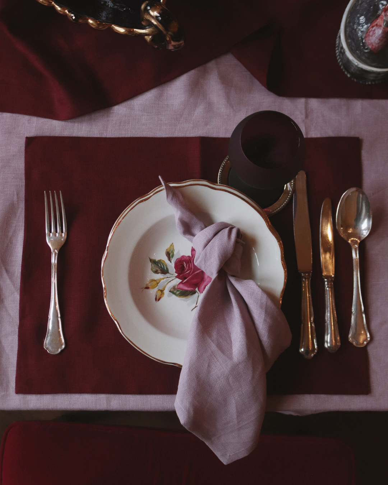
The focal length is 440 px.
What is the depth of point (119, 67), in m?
0.63
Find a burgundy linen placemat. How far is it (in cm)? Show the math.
Pixel: (95, 217)
Endpoints: (23, 255), (350, 275)
Size in the image = √((350 − 23)² + (275 − 255)²) = 328 px
Real size ≈ 43.8 cm
Distance from the camera = focal length × real size ÷ size in the image = 440 × 43.8 ÷ 328 = 58.8 cm
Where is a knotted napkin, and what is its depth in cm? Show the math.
Pixel: (226, 343)
Endpoints: (217, 222), (234, 459)
Size in the image = √((234 − 217)² + (459 − 222)²) = 238 px
Real size ≈ 27.9 cm
Distance from the camera = focal length × real size ÷ size in the image = 440 × 27.9 ÷ 238 = 51.6 cm
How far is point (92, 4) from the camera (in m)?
0.49
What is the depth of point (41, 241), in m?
0.59
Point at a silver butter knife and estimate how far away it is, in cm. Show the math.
Pixel: (303, 264)
Endpoints: (300, 170), (309, 358)
Size in the image = √((309 − 300)² + (358 − 170)²) = 188 px
Real size ≈ 24.4 cm
Distance from the camera = focal length × real size ÷ size in the image = 440 × 24.4 ÷ 188 = 57.1 cm
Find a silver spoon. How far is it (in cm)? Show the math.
Pixel: (355, 234)
Endpoints: (352, 187), (360, 346)
Size in the image = √((360 − 352)² + (346 − 187)²) = 159 px
Real size ≈ 21.0 cm
Distance from the camera = focal length × real size ÷ size in the image = 440 × 21.0 ÷ 159 = 58.1 cm
